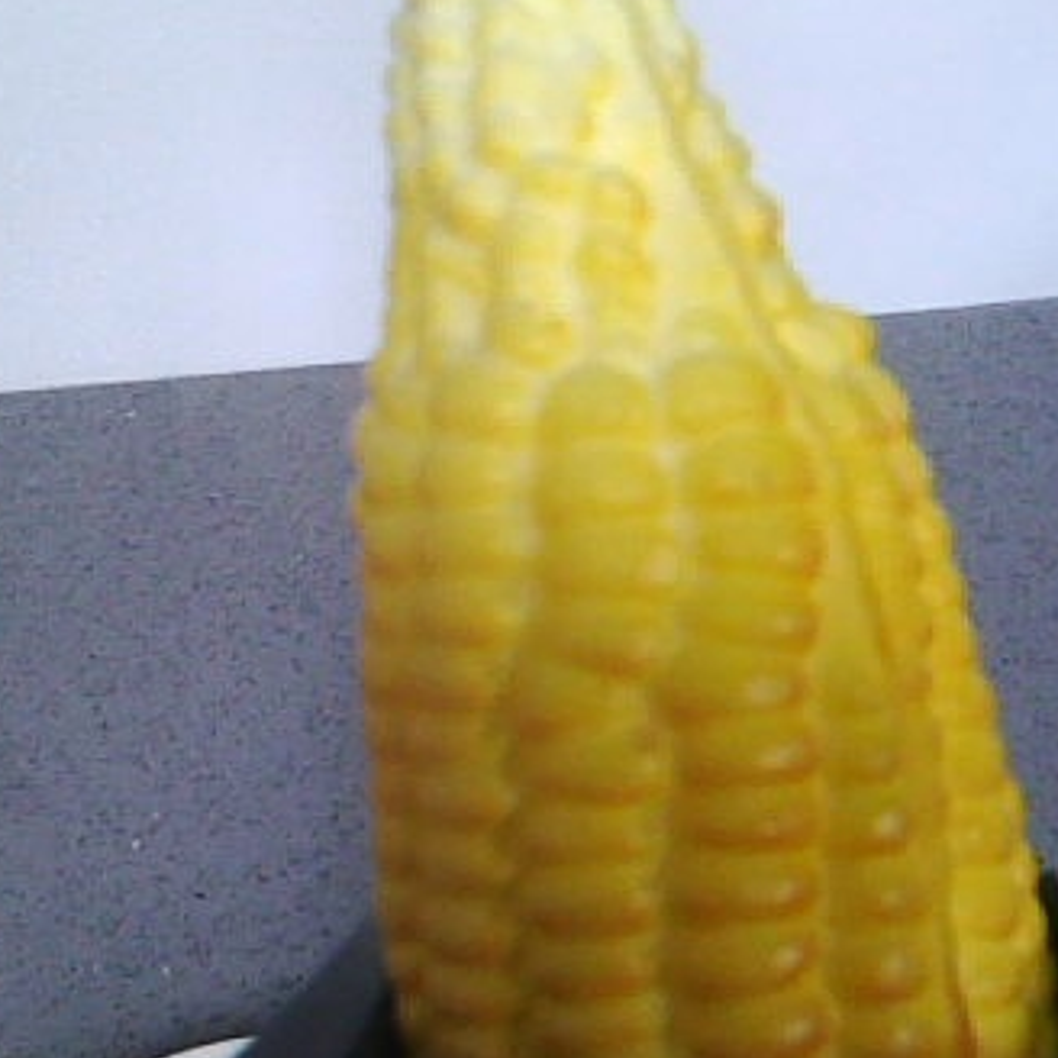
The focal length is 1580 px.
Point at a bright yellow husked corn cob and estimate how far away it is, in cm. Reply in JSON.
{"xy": [717, 946], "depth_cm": 9.0}
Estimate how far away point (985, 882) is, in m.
0.100
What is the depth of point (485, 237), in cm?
9.6
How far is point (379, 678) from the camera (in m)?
0.098
